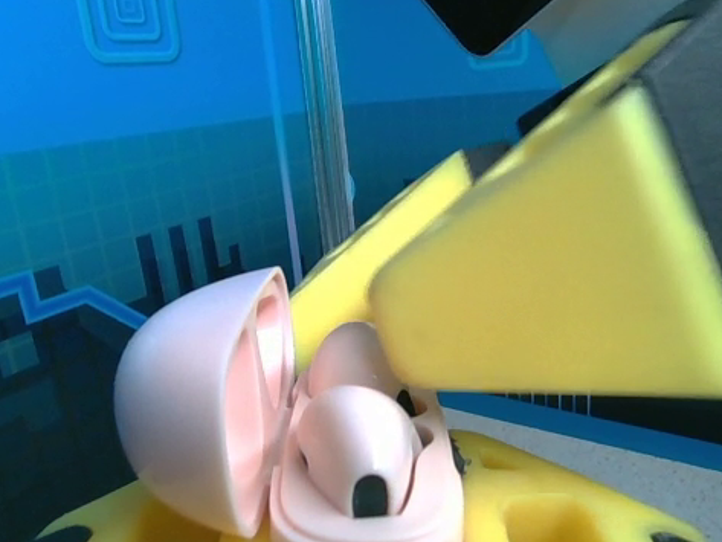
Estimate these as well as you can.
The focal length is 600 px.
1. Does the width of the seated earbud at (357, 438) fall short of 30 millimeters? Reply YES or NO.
YES.
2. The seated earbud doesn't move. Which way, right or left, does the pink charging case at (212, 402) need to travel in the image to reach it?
right
